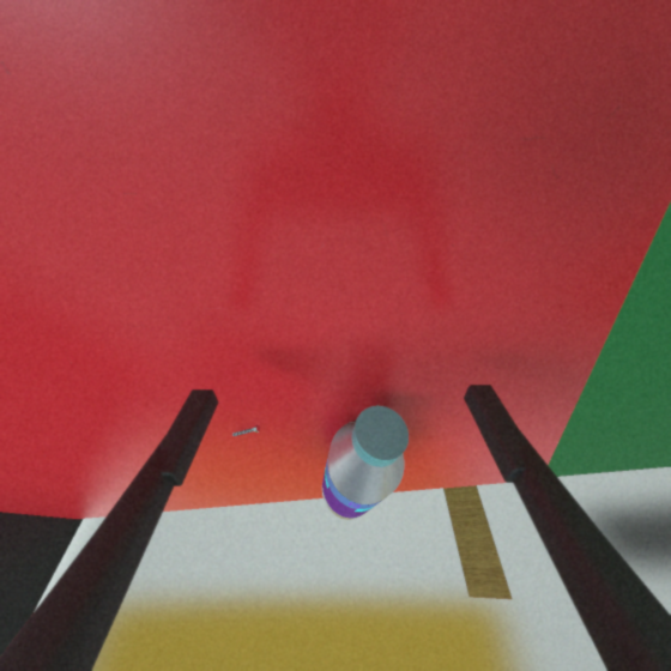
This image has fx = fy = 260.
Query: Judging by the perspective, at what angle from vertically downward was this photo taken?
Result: 49 degrees.
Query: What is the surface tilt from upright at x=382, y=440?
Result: 0 degrees.
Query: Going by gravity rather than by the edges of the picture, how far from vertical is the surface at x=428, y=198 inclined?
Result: 90 degrees.
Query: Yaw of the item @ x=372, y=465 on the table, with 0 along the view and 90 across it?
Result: 5 degrees.
